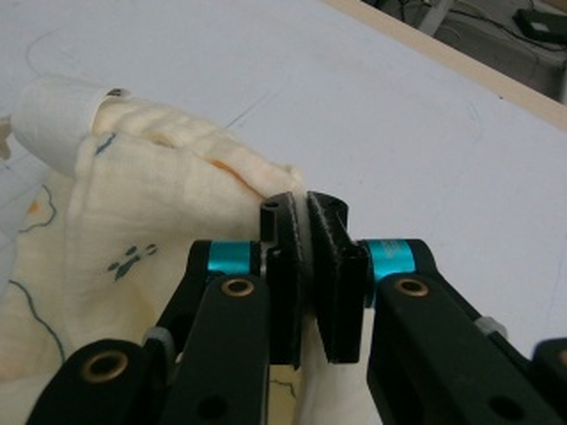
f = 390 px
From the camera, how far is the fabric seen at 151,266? 14.6 cm
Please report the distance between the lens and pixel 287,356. 8.4 cm
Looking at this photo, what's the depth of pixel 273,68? 27.9 cm
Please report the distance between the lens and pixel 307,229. 11.7 cm
